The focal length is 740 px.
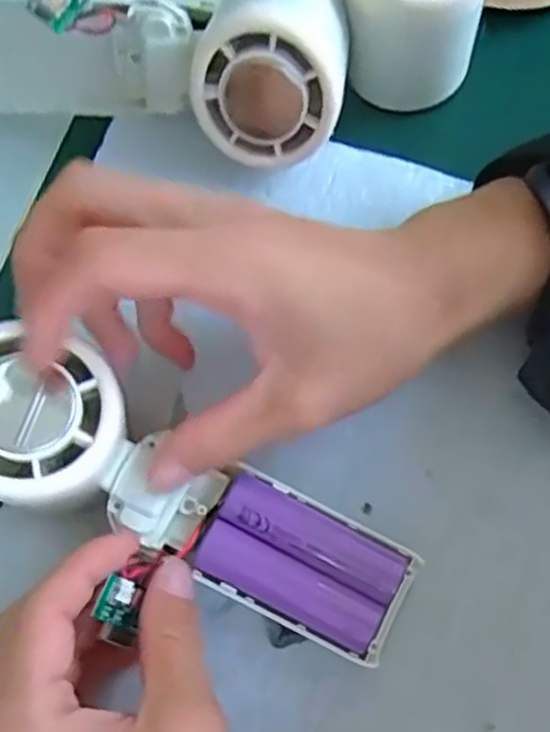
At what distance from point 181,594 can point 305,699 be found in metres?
0.063

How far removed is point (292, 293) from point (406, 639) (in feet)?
0.430

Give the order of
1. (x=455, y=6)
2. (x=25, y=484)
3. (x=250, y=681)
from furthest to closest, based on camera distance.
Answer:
(x=455, y=6), (x=250, y=681), (x=25, y=484)

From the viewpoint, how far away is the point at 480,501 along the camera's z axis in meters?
0.269

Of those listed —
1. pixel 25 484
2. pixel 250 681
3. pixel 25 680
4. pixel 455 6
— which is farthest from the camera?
pixel 455 6

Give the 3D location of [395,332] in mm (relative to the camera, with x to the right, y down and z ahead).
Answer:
(37, -10, 231)

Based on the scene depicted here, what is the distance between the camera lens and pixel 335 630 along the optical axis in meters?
0.235

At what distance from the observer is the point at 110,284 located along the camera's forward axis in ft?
0.673

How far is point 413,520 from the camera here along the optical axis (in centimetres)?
26.8

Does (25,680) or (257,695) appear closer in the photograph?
(25,680)

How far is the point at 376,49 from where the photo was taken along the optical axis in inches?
12.58

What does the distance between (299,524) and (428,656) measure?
0.225ft

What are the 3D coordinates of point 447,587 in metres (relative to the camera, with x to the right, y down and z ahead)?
(0.063, 0.081, 0.259)

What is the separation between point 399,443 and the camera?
0.278m

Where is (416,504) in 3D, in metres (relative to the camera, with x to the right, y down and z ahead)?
(0.053, 0.052, 0.270)

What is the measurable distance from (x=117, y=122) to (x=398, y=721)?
0.872 feet

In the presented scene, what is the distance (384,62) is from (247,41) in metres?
0.068

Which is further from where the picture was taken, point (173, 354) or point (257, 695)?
point (173, 354)

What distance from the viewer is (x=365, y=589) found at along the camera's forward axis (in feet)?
0.789

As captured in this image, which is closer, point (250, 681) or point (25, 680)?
point (25, 680)

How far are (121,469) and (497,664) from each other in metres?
0.149

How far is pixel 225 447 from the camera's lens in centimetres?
23.2

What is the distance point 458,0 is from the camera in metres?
0.296
